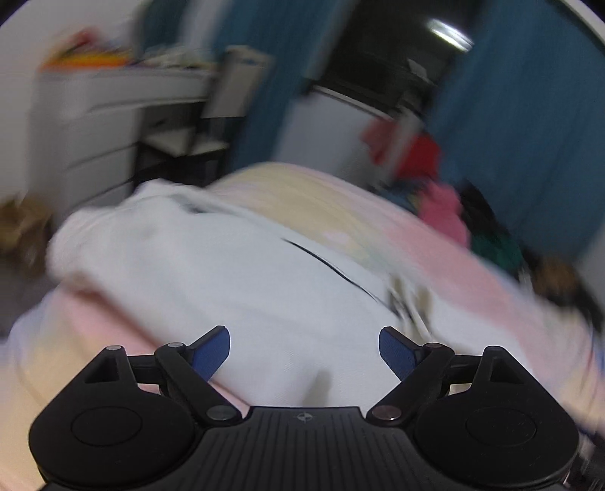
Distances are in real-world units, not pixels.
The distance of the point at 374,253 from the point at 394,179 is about 1.21 m.
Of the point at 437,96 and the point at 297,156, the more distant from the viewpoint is the point at 297,156.
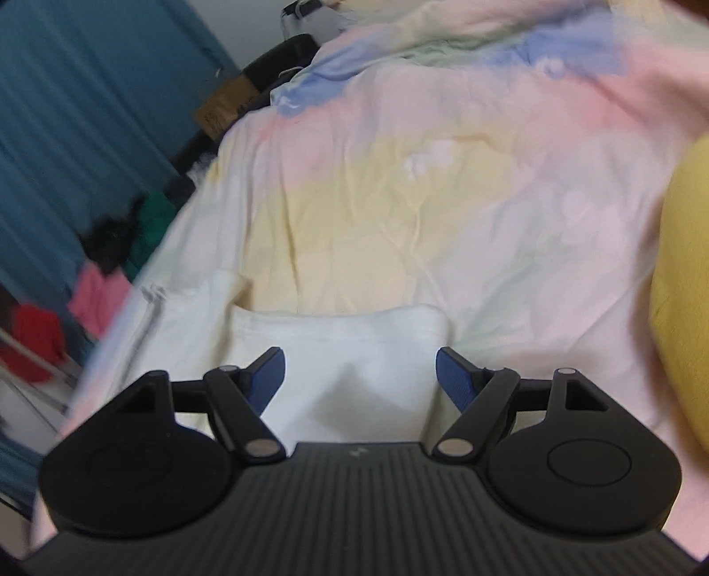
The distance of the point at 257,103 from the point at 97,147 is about 0.97 m.
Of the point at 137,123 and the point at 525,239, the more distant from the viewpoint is the point at 137,123.
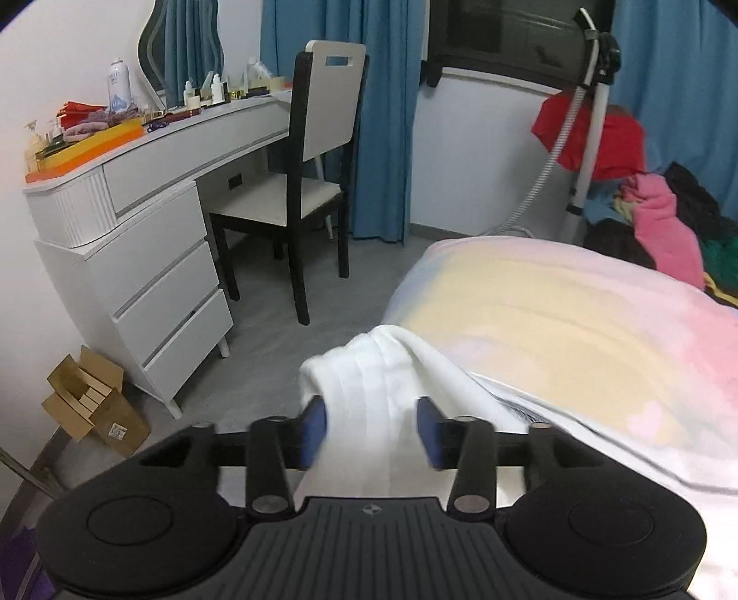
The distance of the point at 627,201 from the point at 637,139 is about 0.28 m.
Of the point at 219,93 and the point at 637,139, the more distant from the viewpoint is the point at 219,93.
